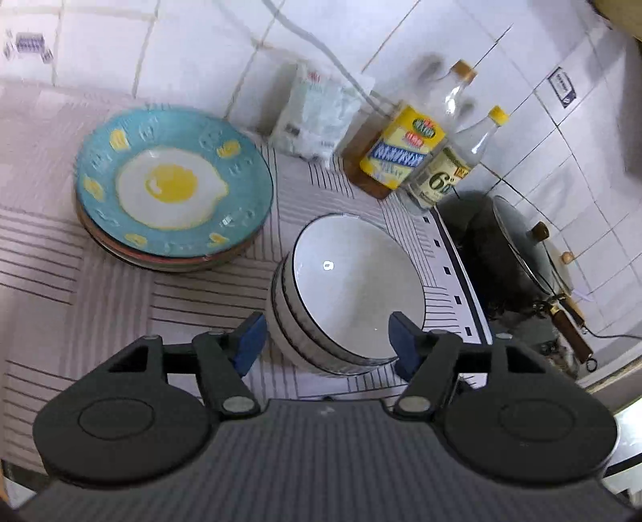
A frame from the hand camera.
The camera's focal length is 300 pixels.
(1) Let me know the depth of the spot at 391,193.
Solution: From the lens, the spot at 391,193 is about 48.2 cm away.
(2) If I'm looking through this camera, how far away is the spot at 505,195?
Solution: The scene depth at the spot at 505,195 is 59.3 cm.
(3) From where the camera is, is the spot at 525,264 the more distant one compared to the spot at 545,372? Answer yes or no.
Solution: yes
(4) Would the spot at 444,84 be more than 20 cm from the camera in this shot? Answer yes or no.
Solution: yes
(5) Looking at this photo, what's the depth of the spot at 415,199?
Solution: From the viewpoint of this photo, the spot at 415,199 is 50.8 cm away.
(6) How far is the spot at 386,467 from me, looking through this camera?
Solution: The distance between the camera and the spot at 386,467 comes out to 4.3 cm.
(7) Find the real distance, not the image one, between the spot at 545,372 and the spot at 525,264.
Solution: The spot at 545,372 and the spot at 525,264 are 52.6 cm apart.
